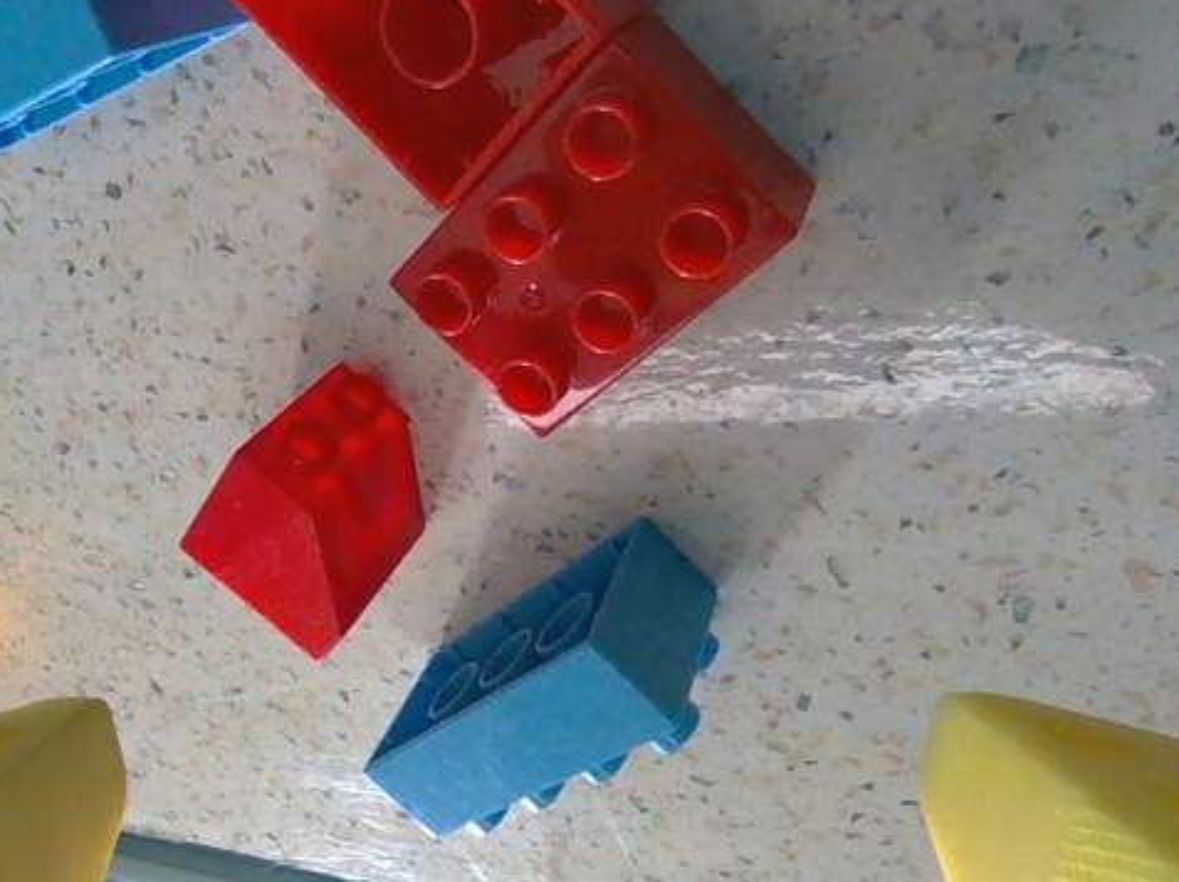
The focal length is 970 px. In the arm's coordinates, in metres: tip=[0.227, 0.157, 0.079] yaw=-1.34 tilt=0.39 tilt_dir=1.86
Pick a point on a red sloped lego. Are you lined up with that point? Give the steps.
Red sloped lego: at (307, 505)
Spot straight below the gripper: (690, 410)
Error right in the image ≈ -0.052 m
Error up in the image ≈ -0.011 m
Image right, in the arm's axes = (cos(yaw), sin(yaw)) = (cos(-1.34), sin(-1.34)) = (0.229, -0.973)
Image up, in the arm's axes = (-sin(yaw), cos(yaw)) = (0.973, 0.229)
Move = error right × image right + error up × image up = -0.052 × (0.229, -0.973) + (-0.011) × (0.973, 0.229) = (-0.023, 0.048) m
Goal = tip + move = (0.227, 0.157) + (-0.023, 0.048) = (0.204, 0.205) m
Distance to move = √((-0.023)² + 0.048²) = 0.053 m
Lined up (within 0.02 m)? 0.053 ≥ 0.02, so no
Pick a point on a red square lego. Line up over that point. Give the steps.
Red square lego: at (601, 255)
Spot straight below the gripper: (690, 410)
Error right in the image ≈ -0.008 m
Error up in the image ≈ 0.032 m
Image right, in the arm's axes = (cos(yaw), sin(yaw)) = (cos(-1.34), sin(-1.34)) = (0.229, -0.973)
Image up, in the arm's axes = (-sin(yaw), cos(yaw)) = (0.973, 0.229)
Move = error right × image right + error up × image up = -0.008 × (0.229, -0.973) + 0.032 × (0.973, 0.229) = (0.029, 0.015) m
Goal = tip + move = (0.227, 0.157) + (0.029, 0.015) = (0.256, 0.172) m
Distance to move = √(0.029² + 0.015²) = 0.033 m
Lined up already (within 0.02 m)? 0.033 ≥ 0.02, so no
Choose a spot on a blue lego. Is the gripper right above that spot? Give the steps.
Blue lego: at (552, 685)
Spot straight below the gripper: (690, 410)
Error right in the image ≈ -0.011 m
Error up in the image ≈ -0.034 m
Image right, in the arm's axes = (cos(yaw), sin(yaw)) = (cos(-1.34), sin(-1.34)) = (0.229, -0.973)
Image up, in the arm's axes = (-sin(yaw), cos(yaw)) = (0.973, 0.229)
Move = error right × image right + error up × image up = -0.011 × (0.229, -0.973) + (-0.034) × (0.973, 0.229) = (-0.036, 0.003) m
Goal = tip + move = (0.227, 0.157) + (-0.036, 0.003) = (0.191, 0.160) m
Distance to move = √((-0.036)² + 0.003²) = 0.036 m
Lined up (within 0.02 m)? 0.036 ≥ 0.02, so no
